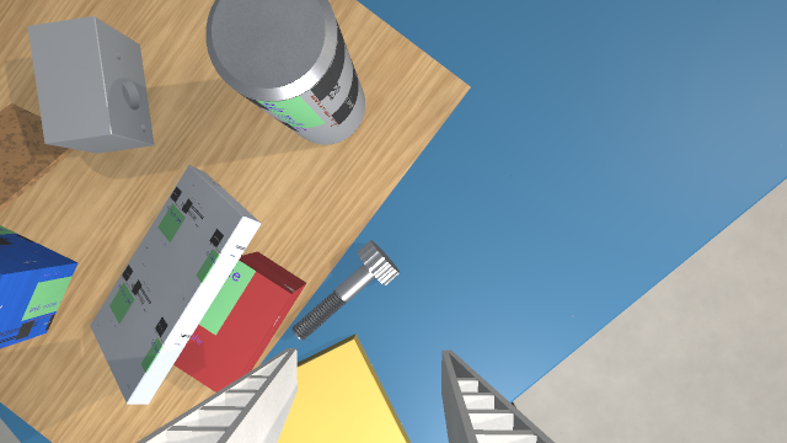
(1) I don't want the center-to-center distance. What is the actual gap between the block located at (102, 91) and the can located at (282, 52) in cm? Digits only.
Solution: 9.3
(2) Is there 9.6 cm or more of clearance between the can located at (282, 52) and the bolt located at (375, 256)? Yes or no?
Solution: no
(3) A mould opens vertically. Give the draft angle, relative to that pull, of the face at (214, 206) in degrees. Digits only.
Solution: 53
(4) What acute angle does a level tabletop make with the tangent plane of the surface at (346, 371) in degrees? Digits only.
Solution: 0
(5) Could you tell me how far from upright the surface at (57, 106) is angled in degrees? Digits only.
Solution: 90
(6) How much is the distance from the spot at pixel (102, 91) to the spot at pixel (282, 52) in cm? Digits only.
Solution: 15.5
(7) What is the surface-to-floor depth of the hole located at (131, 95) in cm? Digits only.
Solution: 0.7
